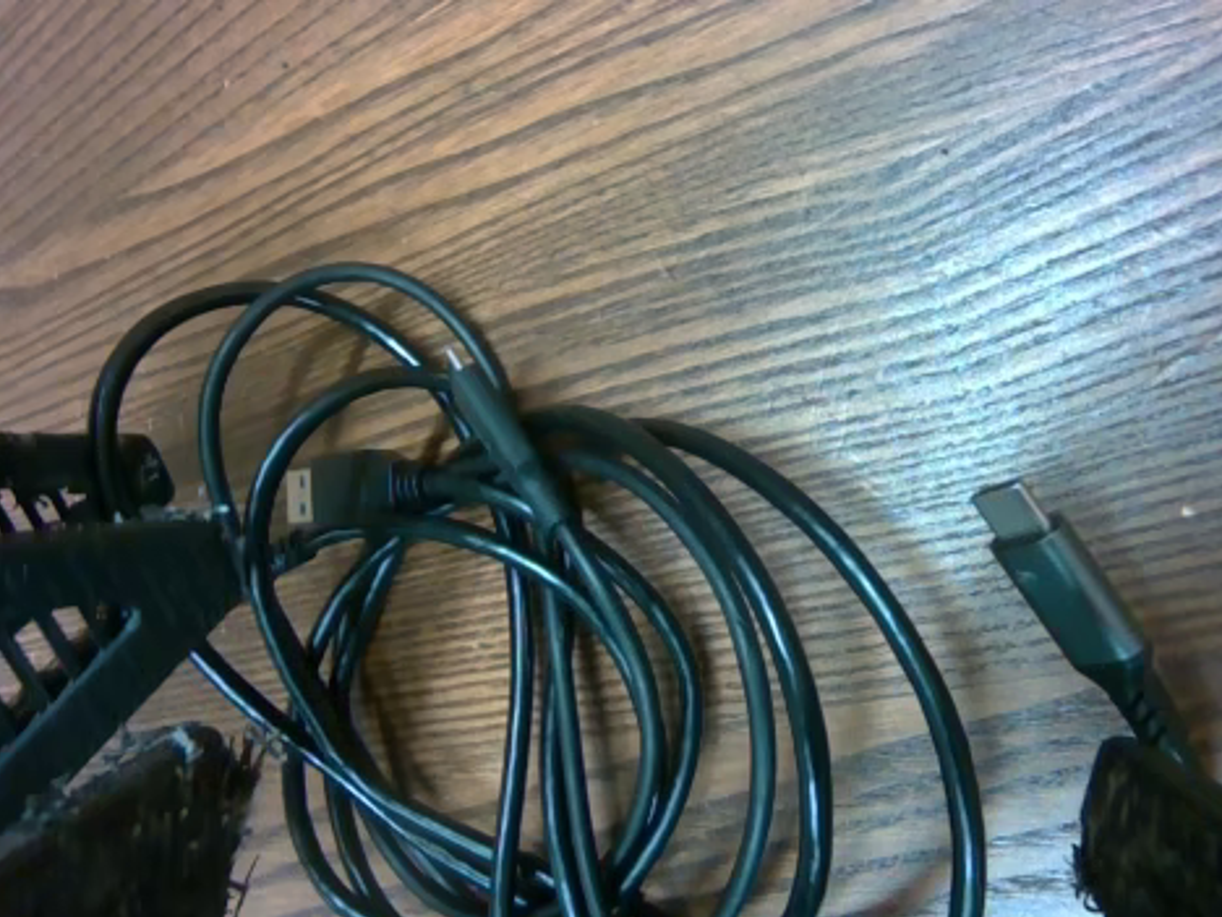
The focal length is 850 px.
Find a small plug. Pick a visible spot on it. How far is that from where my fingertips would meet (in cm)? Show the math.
Where the fingertips would meet: pixel (675, 777), depth ≈ 9.5 cm
Small plug: pixel (1045, 560), depth ≈ 11.4 cm
Ahead = object depth - fingertip depth = 11.4 - 9.5 = 1.9 cm
Right of the fingertips ≈ 5.0 cm
Down from the fingertips ≈ -2.2 cm
Distance = √(ahead² + right² + down²) = √(1.9² + 5.0² + (-2.2)²) = 5.8 cm
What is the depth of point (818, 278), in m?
0.154
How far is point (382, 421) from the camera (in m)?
0.196
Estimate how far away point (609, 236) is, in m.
0.172
